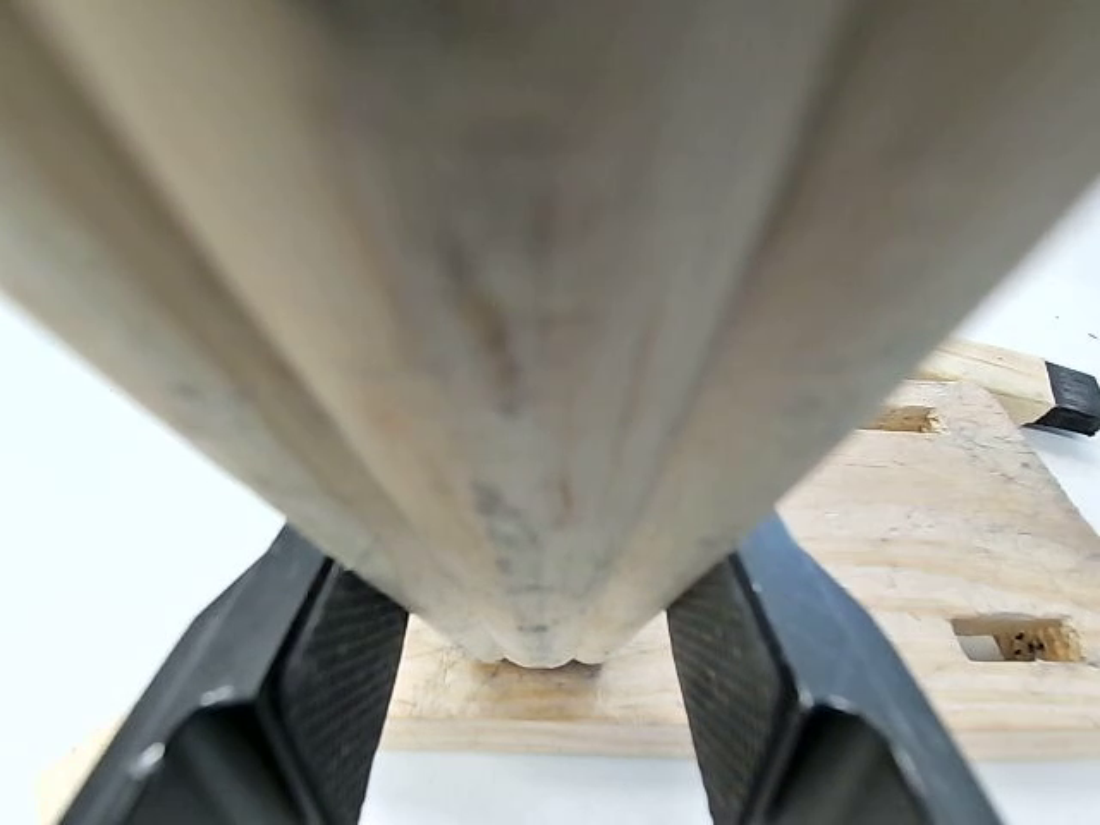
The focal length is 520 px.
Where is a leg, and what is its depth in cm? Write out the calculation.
Position in the image: (518, 310)
Endpoints: (55, 333), (949, 333)
Span in pixels = 949 - 55 = 894 px
Physical span ≈ 6.2 cm
Distance = focal length × physical span / span in pixels = 520 × 6.2 / 894 = 3.6 cm
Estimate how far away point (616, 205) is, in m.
0.029
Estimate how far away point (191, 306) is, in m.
0.033
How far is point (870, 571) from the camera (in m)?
0.126
